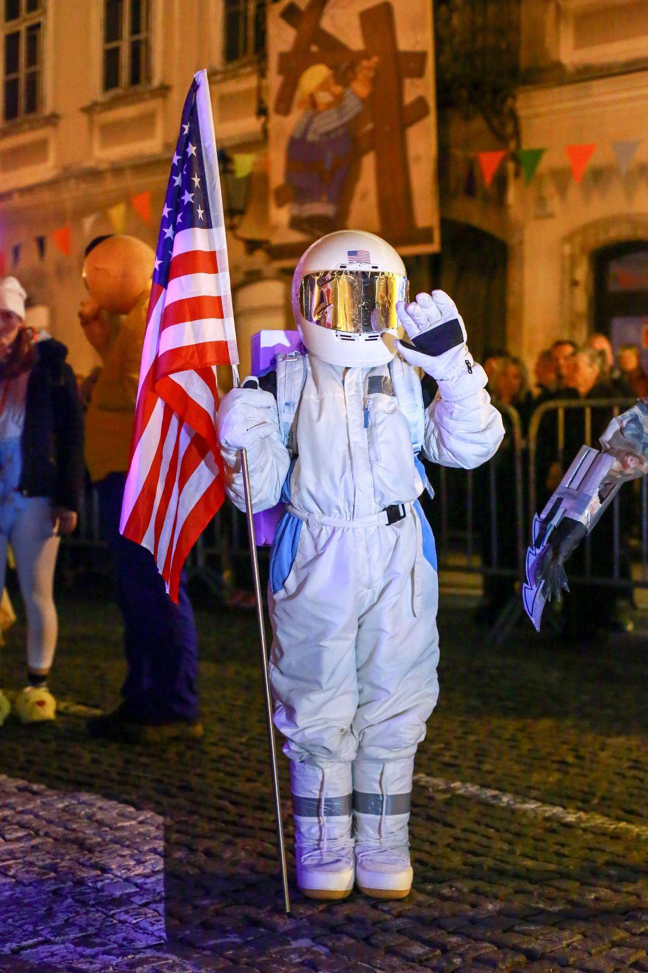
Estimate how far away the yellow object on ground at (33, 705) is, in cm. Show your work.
Opposite edges: (15, 705), (56, 705)
Real span ≈ 17.2 cm
Apparent span = 56 − 15 = 41 px
Focal length ≈ 1340 px
Distance from the camera = focal length × real span / apparent span = 1340 × 17.2 / 41 = 562.1 cm
